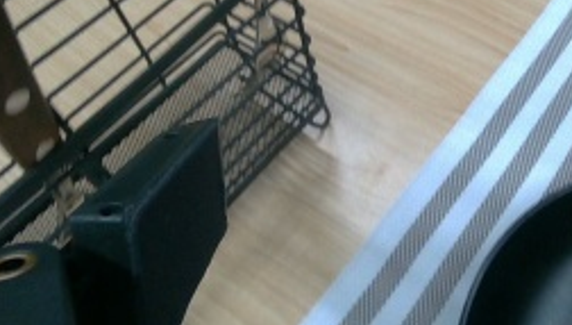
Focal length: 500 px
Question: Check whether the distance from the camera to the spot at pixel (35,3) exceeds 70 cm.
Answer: No.

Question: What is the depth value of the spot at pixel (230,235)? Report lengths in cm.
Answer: 26.7 cm, roughly.

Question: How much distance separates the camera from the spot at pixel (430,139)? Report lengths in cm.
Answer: Close to 27.1 cm.

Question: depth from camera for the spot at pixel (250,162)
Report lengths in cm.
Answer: 27.8 cm, roughly.

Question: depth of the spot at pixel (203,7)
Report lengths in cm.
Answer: Depth: 35.4 cm.

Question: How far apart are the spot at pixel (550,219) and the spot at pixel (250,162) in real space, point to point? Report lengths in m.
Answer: 0.155 m or so.

